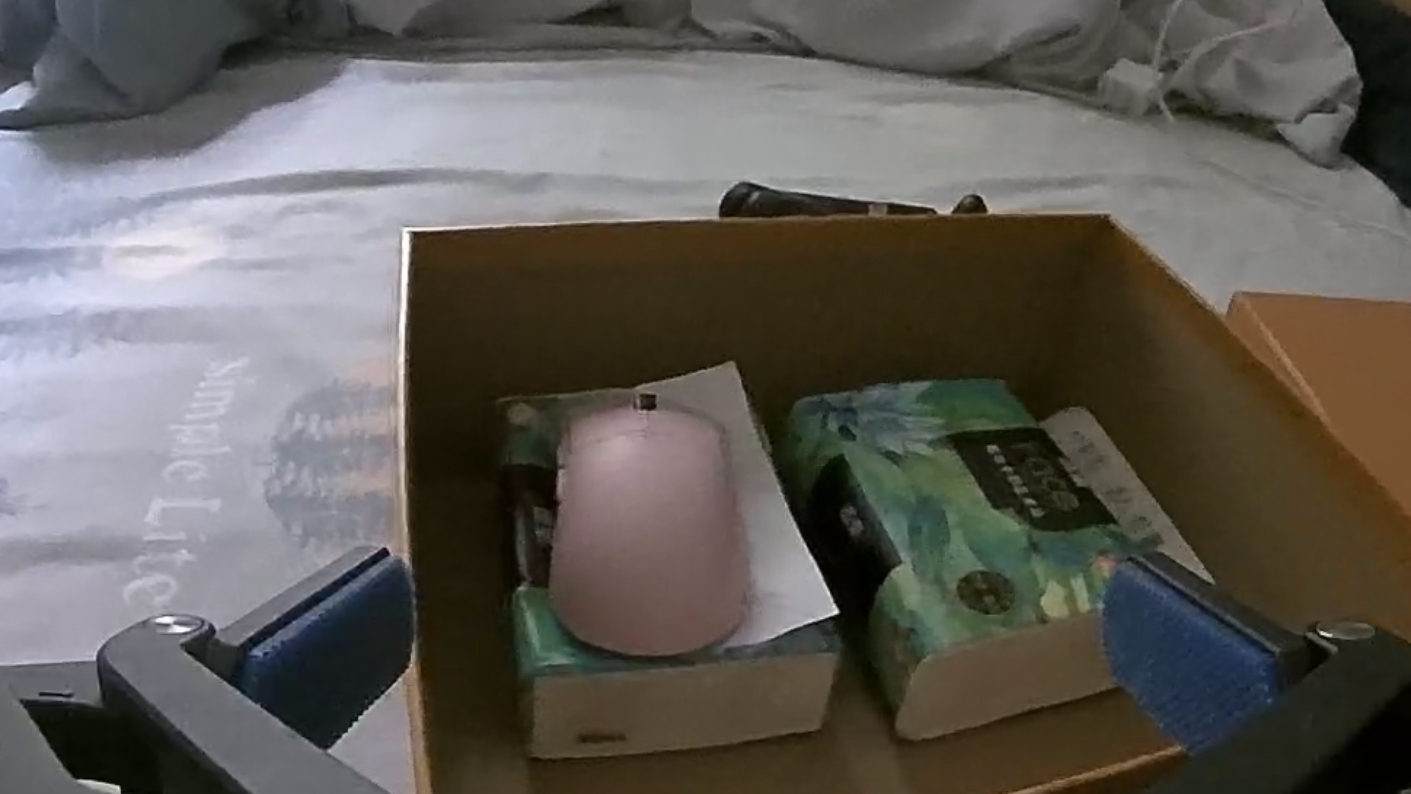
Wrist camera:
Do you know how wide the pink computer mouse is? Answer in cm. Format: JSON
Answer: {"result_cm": 5.6}
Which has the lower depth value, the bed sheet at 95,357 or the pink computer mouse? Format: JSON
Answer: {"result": "pink computer mouse"}
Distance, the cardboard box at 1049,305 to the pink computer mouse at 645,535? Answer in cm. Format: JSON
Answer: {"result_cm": 21.2}
